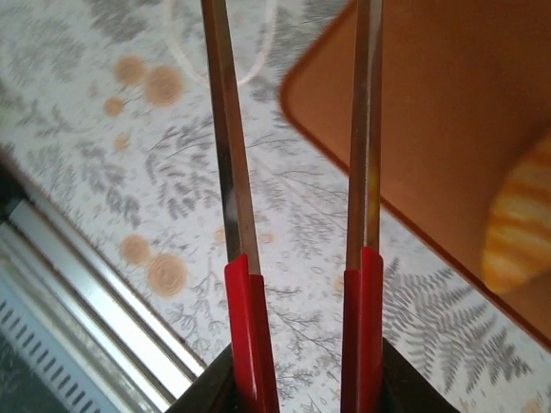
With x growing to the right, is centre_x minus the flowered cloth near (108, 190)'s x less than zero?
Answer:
no
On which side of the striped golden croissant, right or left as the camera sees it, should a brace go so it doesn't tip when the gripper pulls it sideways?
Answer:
left
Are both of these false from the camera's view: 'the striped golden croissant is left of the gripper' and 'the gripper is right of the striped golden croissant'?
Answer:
yes
